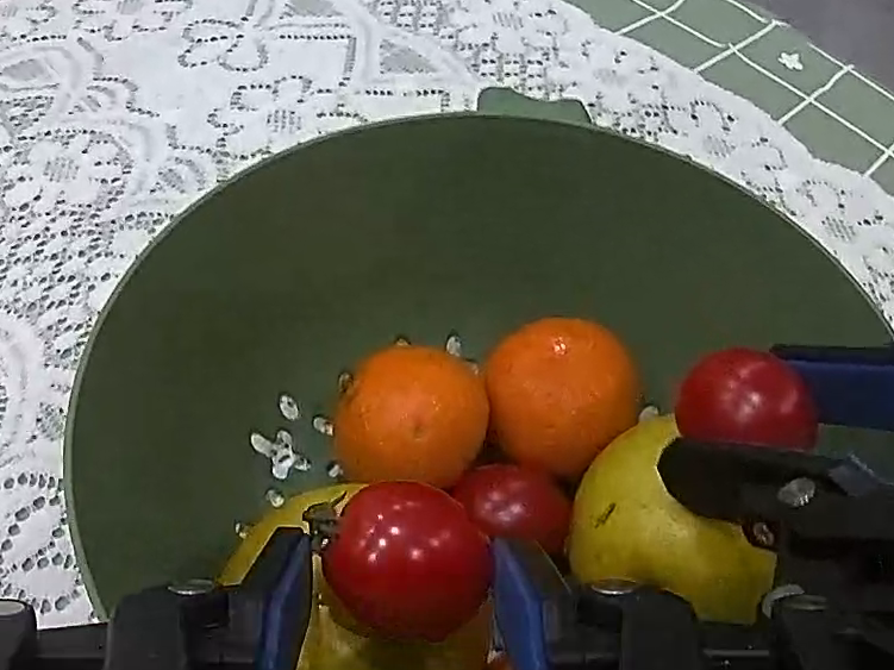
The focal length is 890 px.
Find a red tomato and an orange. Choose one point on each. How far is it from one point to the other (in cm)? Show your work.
Red tomato: pixel (410, 568), depth ≈ 14.4 cm
Orange: pixel (562, 380), depth ≈ 23.7 cm
Difference in the image plane ≈ 4.9 cm
Depth difference = 23.7 - 14.4 = 9.3 cm
Straight-line distance = √(difference in the image plane² + depth difference²) = √(4.9² + 9.3²) = 10.5 cm
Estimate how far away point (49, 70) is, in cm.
39.0
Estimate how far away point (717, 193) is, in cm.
23.4
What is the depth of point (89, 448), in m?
0.174
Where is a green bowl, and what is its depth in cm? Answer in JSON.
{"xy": [430, 230], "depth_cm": 26.0}
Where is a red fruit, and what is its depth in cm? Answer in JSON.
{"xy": [510, 499], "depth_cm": 22.9}
